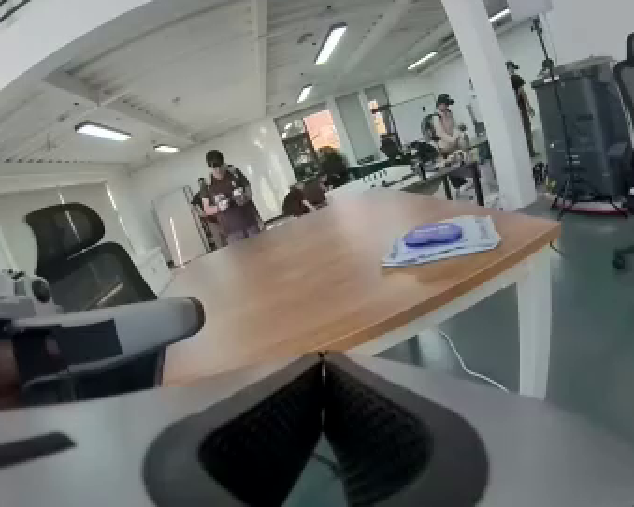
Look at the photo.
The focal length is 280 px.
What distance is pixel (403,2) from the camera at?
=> 105.9 inches.
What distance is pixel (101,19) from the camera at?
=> 48.0 inches.
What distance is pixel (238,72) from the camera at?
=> 142.4 inches.
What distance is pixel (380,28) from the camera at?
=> 135.6 inches.
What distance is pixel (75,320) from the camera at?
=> 4.5 inches.
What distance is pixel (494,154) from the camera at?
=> 83.6 inches.
